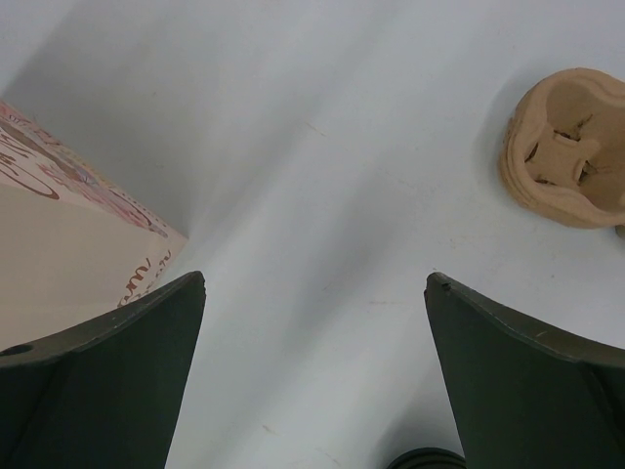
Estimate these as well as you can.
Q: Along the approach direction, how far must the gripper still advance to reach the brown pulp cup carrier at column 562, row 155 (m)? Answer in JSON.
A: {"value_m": 0.162}
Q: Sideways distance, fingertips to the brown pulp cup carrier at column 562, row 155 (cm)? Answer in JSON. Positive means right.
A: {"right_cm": 20.0}
